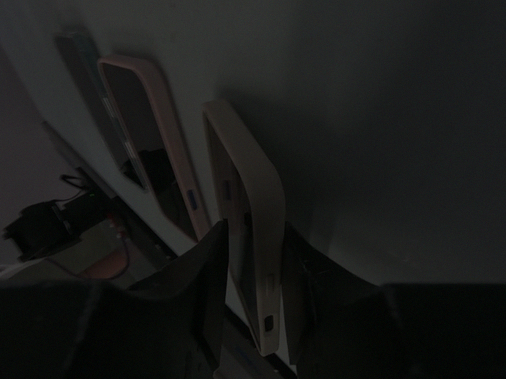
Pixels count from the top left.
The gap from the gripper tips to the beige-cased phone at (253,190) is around 4.6 centimeters.
